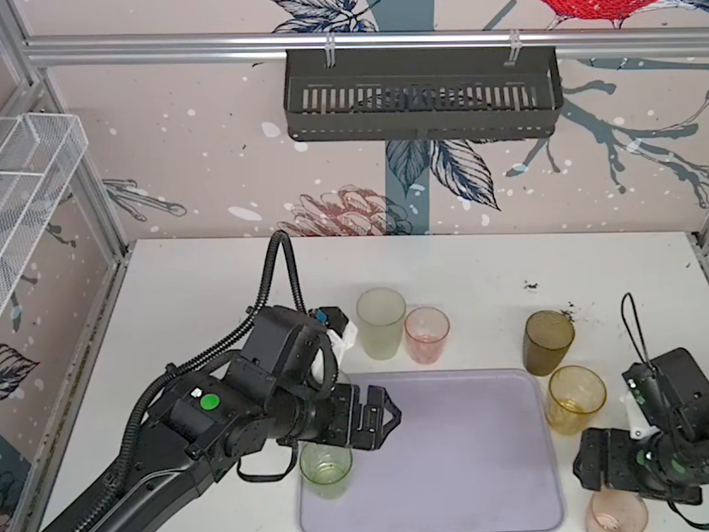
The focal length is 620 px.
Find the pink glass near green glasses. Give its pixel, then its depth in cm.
(426, 328), 105.7 cm
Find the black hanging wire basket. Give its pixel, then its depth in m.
(331, 95), 0.952 m
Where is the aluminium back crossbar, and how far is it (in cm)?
(298, 46), 93.8 cm
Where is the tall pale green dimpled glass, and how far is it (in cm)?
(380, 311), 98.6 cm
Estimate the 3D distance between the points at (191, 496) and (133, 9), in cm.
75.4
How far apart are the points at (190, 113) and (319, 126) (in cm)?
27.9
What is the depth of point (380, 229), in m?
1.256
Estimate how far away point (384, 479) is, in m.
0.917
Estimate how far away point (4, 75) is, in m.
0.935
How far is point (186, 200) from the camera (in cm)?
120.0
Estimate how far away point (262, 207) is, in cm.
121.3
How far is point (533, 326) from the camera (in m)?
0.987
